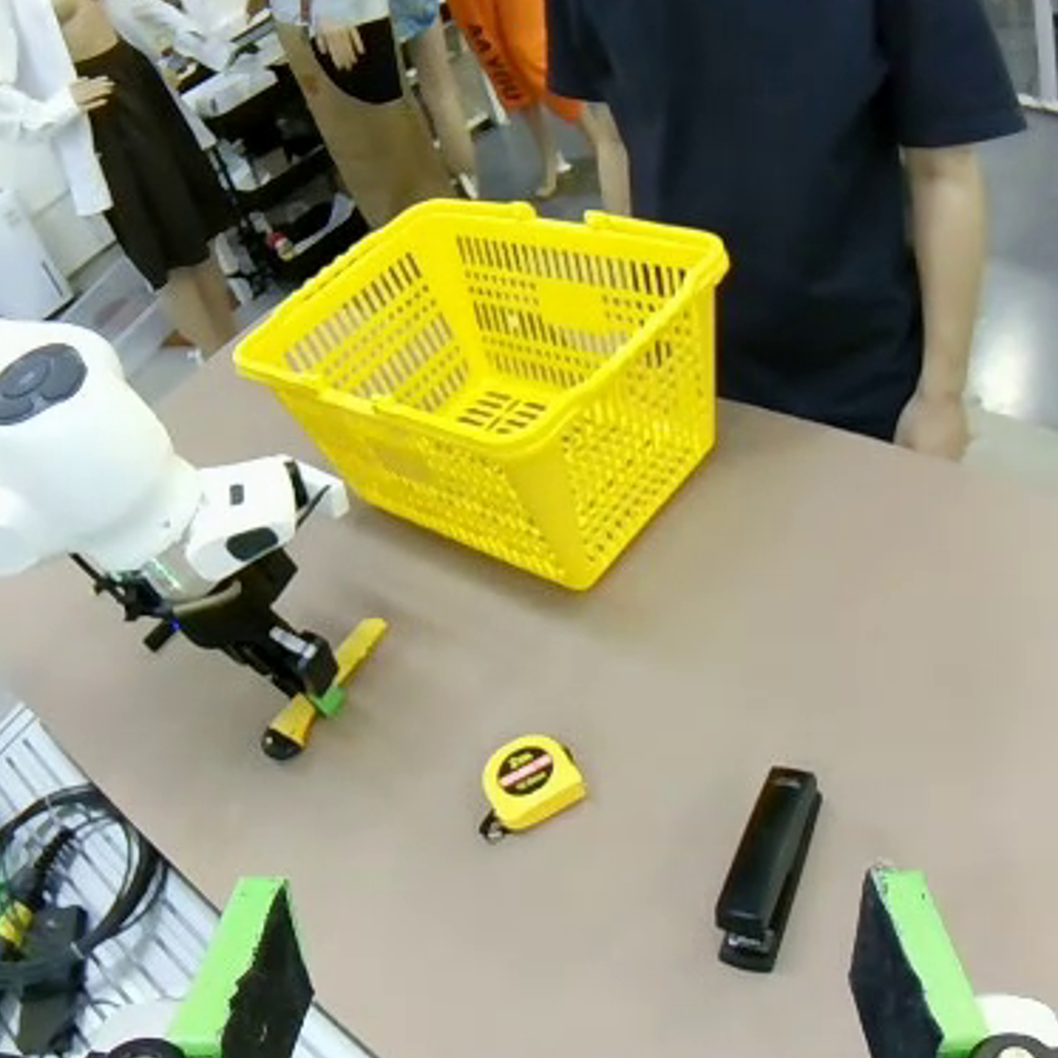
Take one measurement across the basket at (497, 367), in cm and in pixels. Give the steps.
Actual size ≈ 27.4 cm
Edges: (420, 522), (549, 222)
Size in the image = √((549 − 420)² + (522 − 222)²) = 327 px
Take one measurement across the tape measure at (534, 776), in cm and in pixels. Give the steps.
Actual size ≈ 6.0 cm
Edges: (489, 799), (570, 759)
Size in the image = √((570 − 489)² + (799 − 759)²) = 90 px
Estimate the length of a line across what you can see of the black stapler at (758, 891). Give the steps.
Actual size ≈ 12.0 cm
Edges: (736, 967), (794, 771)
Size in the image = √((794 − 736)² + (967 − 771)²) = 204 px
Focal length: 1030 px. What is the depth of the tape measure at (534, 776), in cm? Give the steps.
Distance = focal length × actual size ÷ size in the image = 1030 × 6.0 ÷ 90 = 68.7 cm
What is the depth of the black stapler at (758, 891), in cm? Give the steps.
Distance = focal length × actual size ÷ size in the image = 1030 × 12.0 ÷ 204 = 60.6 cm
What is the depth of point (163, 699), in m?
0.844
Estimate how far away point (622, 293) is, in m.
0.819
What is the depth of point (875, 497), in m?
0.774
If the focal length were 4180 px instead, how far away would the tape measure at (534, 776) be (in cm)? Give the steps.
Distance = focal length × actual size ÷ size in the image = 4180 × 6.0 ÷ 90 = 278.7 cm
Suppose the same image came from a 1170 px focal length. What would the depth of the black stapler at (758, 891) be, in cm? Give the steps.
Distance = focal length × actual size ÷ size in the image = 1170 × 12.0 ÷ 204 = 68.8 cm
